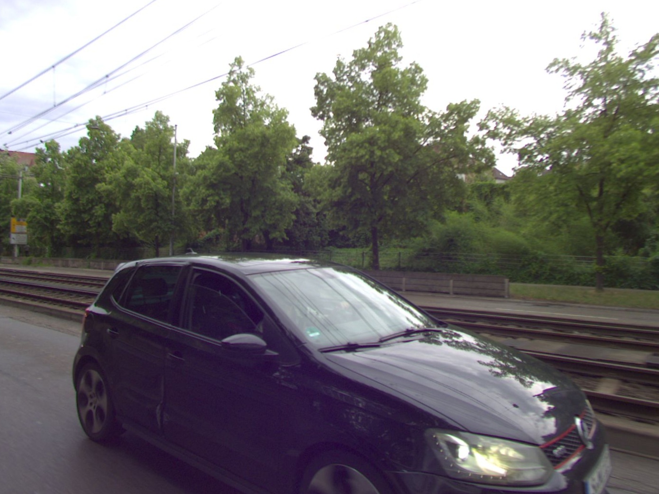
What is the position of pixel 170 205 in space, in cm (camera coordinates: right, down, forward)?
(-1183, -297, 3466)

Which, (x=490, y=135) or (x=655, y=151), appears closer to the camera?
(x=655, y=151)

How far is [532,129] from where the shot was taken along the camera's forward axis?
1829cm

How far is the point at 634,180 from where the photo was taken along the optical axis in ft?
58.0

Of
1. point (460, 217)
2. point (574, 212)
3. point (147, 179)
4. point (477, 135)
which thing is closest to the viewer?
point (574, 212)

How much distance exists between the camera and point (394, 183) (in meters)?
21.8

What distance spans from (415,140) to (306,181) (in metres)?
11.0

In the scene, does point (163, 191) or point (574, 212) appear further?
point (163, 191)

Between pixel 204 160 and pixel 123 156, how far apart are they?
17874 millimetres

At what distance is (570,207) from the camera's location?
1669cm

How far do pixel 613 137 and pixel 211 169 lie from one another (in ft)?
61.8

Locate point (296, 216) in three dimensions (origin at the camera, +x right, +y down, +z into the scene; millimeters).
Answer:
(-2329, -2057, 32806)

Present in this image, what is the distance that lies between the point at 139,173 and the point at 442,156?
21861mm

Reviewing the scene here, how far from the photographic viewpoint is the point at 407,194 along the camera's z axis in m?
22.1

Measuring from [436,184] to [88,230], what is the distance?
126 ft

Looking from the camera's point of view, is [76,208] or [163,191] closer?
[163,191]

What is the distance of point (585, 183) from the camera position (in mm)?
17265

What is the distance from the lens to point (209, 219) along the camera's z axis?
103 feet

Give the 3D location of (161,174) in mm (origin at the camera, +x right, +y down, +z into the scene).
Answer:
(-12441, -5217, 34331)

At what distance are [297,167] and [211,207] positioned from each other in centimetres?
781

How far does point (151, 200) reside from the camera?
33.7 meters

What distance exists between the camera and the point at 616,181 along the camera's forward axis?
17.7 meters

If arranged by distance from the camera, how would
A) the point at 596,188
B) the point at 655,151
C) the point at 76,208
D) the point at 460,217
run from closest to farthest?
the point at 655,151
the point at 596,188
the point at 460,217
the point at 76,208
